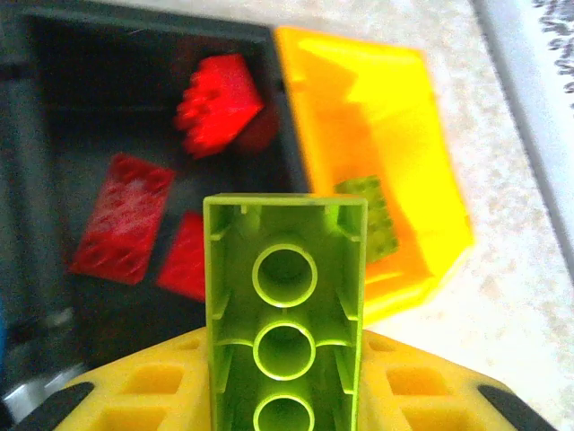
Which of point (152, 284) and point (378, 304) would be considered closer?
point (152, 284)

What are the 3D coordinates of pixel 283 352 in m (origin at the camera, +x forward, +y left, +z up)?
(0.077, -0.001, -0.029)

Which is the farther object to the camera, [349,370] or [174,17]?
[174,17]

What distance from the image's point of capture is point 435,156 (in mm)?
240

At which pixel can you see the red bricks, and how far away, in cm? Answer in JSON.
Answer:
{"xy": [220, 103], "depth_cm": 17.9}

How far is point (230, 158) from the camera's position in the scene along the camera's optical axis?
232 mm

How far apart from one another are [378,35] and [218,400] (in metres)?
0.372

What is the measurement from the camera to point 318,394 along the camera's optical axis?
0.080m

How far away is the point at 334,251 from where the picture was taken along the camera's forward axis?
76 millimetres

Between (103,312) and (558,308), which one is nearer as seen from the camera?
(103,312)

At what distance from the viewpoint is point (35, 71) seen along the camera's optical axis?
0.425 feet

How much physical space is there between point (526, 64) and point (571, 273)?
293 millimetres

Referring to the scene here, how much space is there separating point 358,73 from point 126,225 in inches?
6.93

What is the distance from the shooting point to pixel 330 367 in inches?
3.13

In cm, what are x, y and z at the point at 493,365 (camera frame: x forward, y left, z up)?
(33.9, -20.7, -14.3)

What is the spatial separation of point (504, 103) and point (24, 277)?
523 millimetres

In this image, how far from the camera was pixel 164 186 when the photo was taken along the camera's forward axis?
197 mm

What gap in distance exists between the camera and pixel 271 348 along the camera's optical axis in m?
0.077
